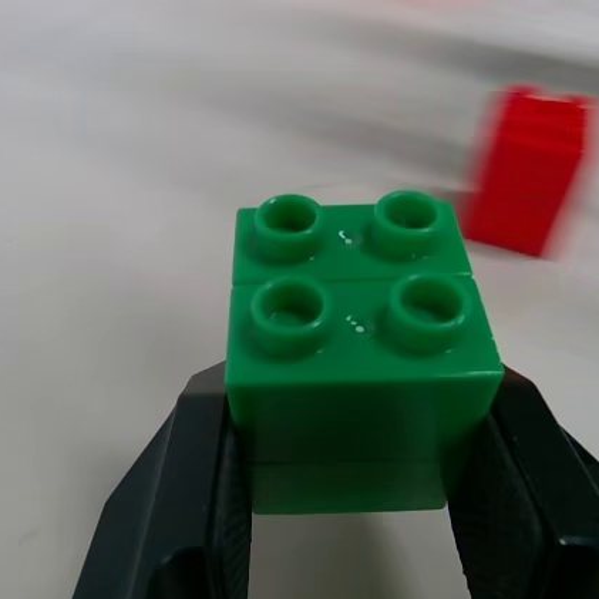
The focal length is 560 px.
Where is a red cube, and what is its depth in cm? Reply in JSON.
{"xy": [529, 168], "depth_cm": 16.6}
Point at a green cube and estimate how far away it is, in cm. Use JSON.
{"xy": [356, 347], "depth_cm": 7.0}
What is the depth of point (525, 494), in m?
0.06
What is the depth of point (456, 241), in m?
0.08
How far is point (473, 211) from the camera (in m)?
0.18
